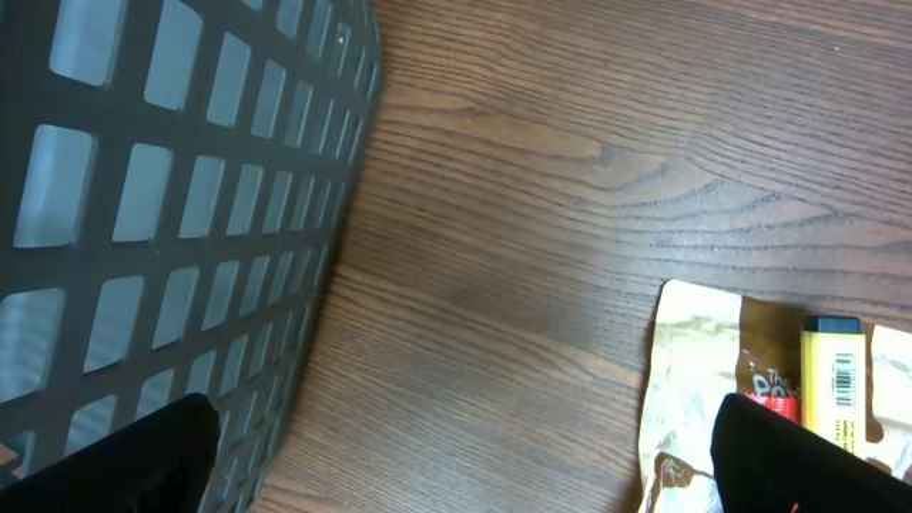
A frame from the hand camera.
<question>how much to nudge the hand left or right for the small barcode
A) 18.6 centimetres to the left B) 18.6 centimetres to the right</question>
<answer>B</answer>
<question>Determine if the end effector, advanced 8 centimetres along its pointing direction, would still be short of the small barcode.
A) Yes B) No</question>
<answer>A</answer>
